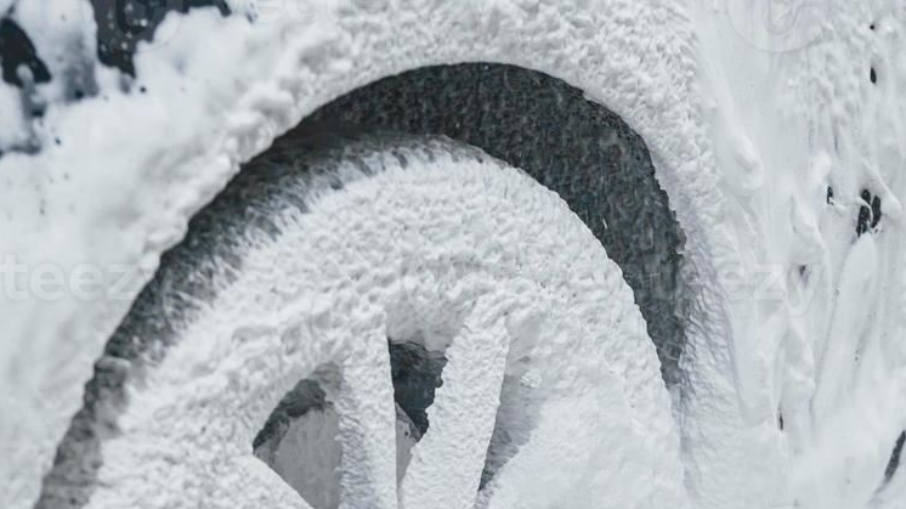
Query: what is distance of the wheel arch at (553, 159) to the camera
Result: 2040 mm
